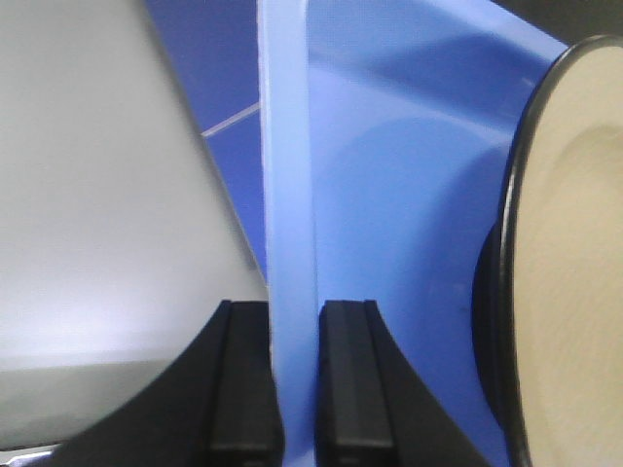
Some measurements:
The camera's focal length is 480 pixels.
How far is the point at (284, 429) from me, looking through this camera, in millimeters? 94
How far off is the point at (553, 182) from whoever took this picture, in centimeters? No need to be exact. 19
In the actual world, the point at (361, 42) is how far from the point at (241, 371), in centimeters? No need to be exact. 14
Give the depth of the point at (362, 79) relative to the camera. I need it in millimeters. 196
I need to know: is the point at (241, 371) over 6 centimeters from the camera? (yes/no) yes
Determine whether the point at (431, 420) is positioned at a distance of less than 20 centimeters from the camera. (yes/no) yes
